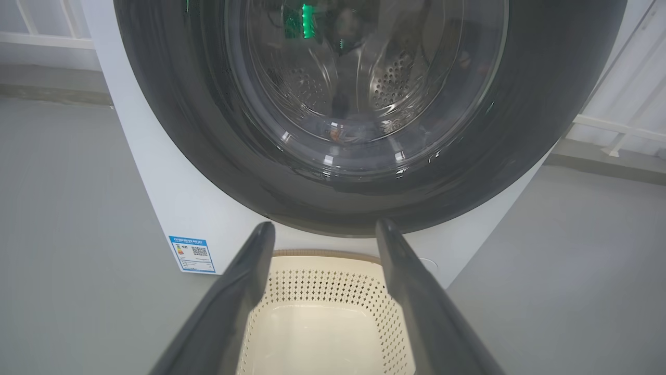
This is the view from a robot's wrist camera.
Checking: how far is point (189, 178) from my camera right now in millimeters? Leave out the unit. 373
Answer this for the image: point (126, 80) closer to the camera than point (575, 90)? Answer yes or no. no
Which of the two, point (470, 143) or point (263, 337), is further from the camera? point (263, 337)
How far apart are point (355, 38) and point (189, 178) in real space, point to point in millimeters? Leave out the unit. 297
